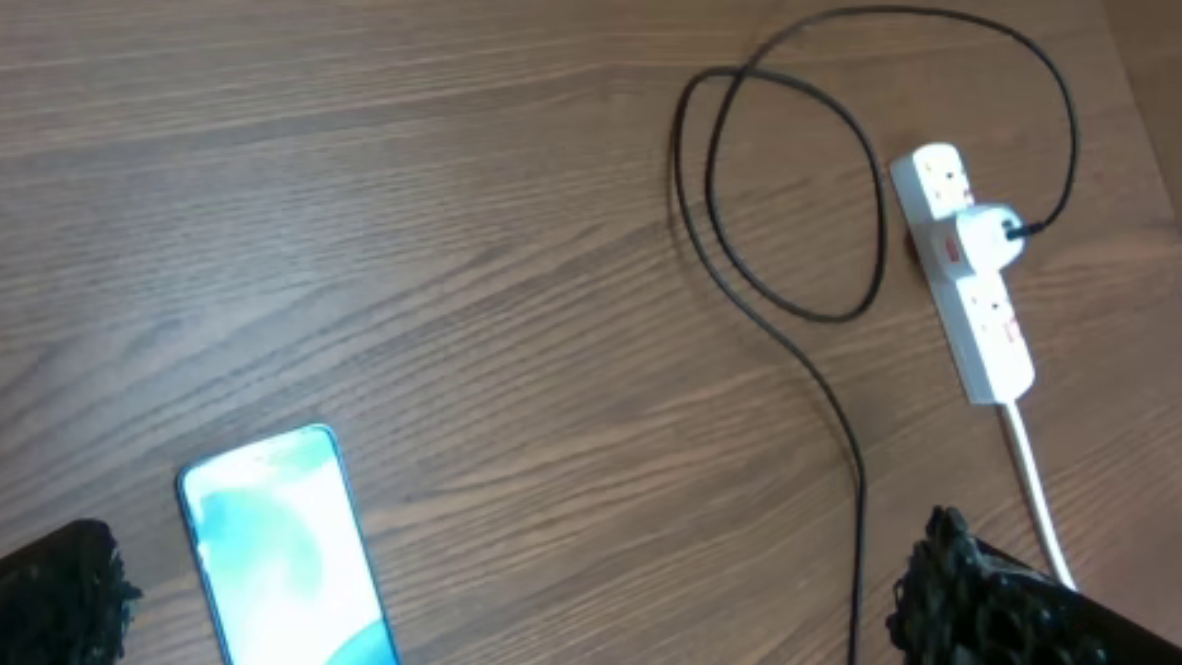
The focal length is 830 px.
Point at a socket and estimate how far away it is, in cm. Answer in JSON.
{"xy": [927, 173], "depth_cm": 64.2}
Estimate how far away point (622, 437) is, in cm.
50.2
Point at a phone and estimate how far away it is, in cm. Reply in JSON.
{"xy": [303, 628], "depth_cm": 39.3}
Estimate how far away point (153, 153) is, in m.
0.411
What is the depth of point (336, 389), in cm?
42.9
